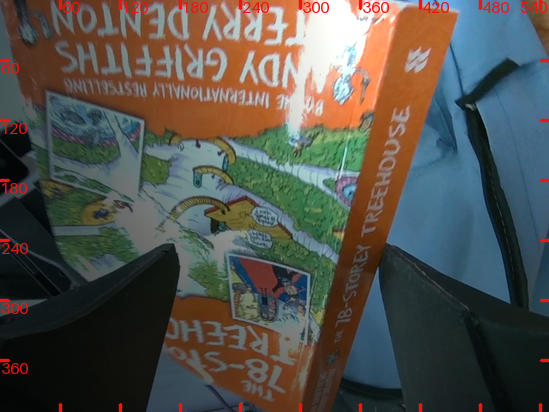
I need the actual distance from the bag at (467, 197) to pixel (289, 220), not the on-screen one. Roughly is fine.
22 cm.

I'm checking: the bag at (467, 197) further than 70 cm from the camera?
No.

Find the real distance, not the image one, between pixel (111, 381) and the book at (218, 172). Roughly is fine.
7 cm.

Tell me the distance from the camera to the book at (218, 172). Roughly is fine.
13 cm.

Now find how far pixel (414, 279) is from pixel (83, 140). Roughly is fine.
14 cm.

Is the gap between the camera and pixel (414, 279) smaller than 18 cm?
Yes.

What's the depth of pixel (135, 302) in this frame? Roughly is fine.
10 cm.

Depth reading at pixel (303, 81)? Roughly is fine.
10 cm.

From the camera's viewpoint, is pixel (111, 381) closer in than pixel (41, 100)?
Yes.

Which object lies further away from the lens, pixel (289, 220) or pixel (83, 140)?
Pixel (83, 140).

